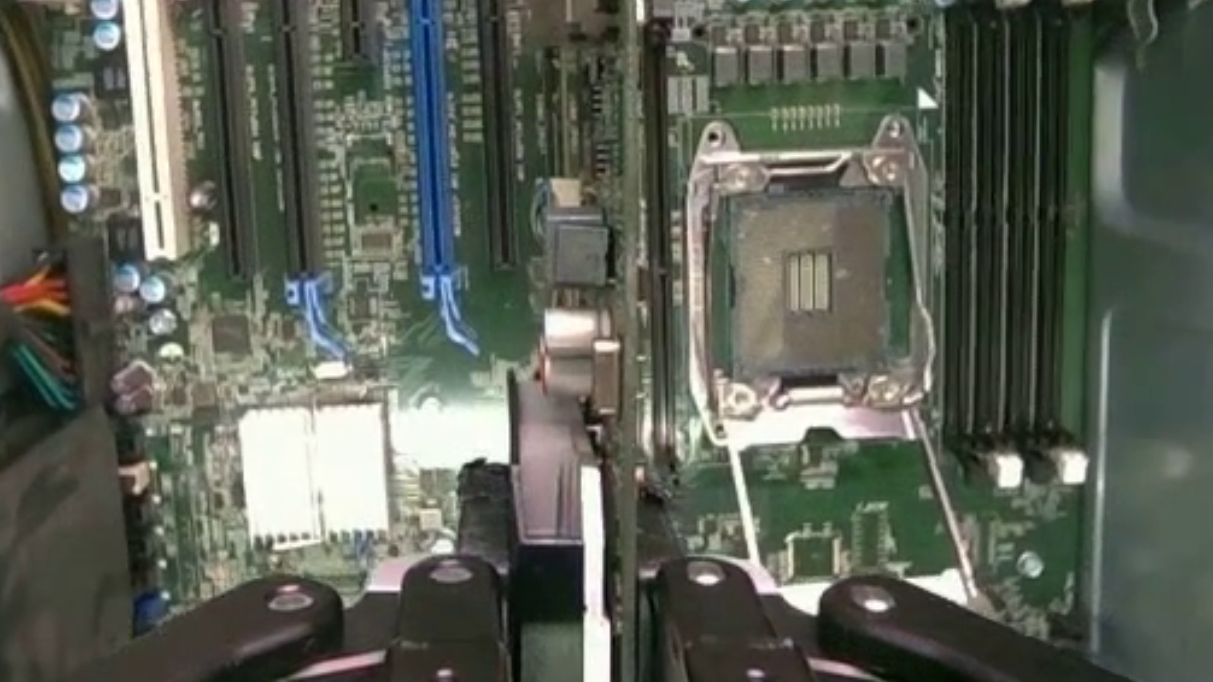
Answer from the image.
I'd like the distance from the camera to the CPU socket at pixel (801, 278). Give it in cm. 29.9 cm
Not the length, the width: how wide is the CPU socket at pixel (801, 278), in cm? 7.4 cm
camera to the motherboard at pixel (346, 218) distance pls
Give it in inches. 11.5 in
